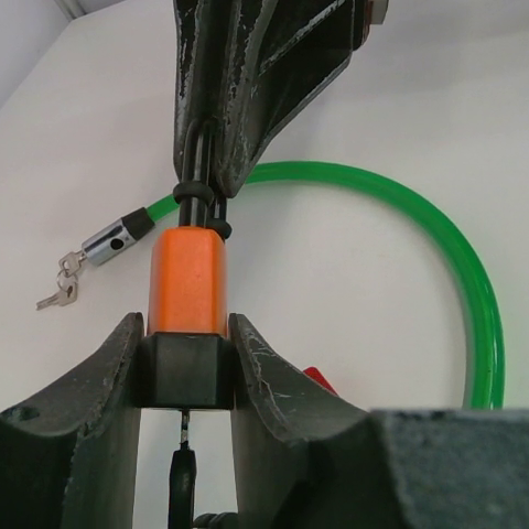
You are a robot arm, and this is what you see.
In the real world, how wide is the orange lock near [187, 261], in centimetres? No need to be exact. 2cm.
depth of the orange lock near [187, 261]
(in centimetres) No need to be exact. 11cm.
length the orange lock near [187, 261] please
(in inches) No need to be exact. 1in.
